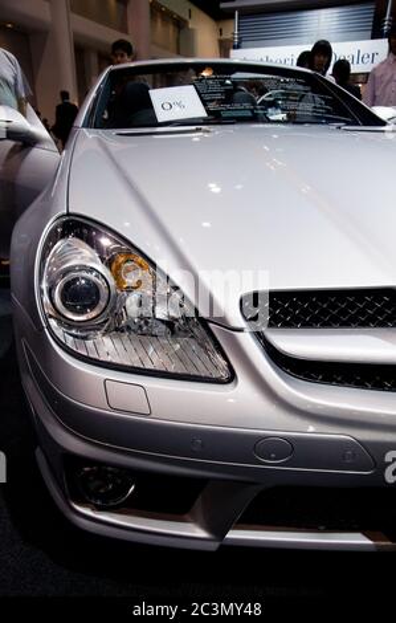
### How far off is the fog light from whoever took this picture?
1.55m

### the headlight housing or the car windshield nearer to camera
the headlight housing

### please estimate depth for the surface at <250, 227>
1.57m

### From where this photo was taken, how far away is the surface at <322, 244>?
1.53m

